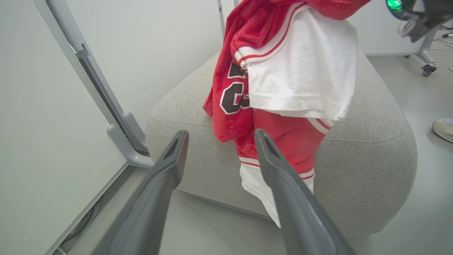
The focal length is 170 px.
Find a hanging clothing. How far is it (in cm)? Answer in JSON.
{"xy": [293, 71], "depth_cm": 17.2}
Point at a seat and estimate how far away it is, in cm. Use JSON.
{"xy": [371, 141], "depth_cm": 24.1}
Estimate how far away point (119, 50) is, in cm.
60.7
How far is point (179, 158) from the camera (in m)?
0.09
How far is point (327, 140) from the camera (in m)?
0.26
